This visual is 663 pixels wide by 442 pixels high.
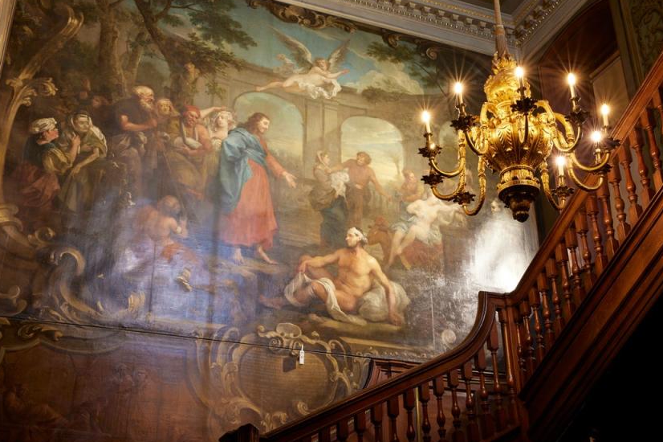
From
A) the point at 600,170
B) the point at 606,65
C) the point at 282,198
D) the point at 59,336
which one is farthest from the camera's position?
the point at 606,65

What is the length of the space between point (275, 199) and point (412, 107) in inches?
83.0

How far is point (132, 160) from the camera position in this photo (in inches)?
305

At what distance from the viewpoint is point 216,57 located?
341 inches

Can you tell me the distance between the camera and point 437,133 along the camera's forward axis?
9317 millimetres

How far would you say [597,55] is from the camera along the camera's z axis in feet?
32.6

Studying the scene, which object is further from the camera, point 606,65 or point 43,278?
point 606,65

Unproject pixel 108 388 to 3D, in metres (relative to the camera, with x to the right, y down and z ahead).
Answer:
(-1.73, 1.30, 6.81)

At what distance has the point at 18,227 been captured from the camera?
7.06m

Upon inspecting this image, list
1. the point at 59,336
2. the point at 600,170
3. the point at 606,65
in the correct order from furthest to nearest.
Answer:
the point at 606,65 → the point at 59,336 → the point at 600,170

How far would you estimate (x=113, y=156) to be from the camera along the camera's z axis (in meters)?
7.71

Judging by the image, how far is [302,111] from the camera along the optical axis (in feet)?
28.6

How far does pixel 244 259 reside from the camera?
772 cm

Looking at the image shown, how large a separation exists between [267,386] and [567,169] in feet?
10.1

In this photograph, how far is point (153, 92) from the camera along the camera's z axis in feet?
26.9

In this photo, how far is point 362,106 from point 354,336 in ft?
8.47

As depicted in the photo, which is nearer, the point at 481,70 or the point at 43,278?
the point at 43,278

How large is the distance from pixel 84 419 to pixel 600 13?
6.61m

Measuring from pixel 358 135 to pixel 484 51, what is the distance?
7.38 feet

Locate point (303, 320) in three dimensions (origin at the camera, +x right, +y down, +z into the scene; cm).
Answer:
(-25, 87, 766)

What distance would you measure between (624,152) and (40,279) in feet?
14.8

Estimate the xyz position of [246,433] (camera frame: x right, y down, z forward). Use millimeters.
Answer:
(-491, 1221, 5034)
